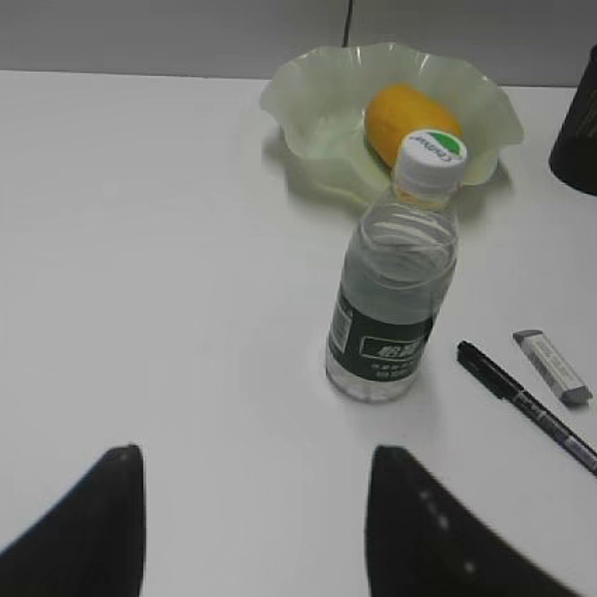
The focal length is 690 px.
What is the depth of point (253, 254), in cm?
50.6
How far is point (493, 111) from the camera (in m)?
0.58
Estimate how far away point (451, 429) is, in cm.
40.5
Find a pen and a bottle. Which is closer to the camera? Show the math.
Pen: at (483, 368), depth ≈ 42.9 cm
Bottle: at (402, 249), depth ≈ 33.6 cm
Comparison: 33.6 < 42.9
Answer: bottle
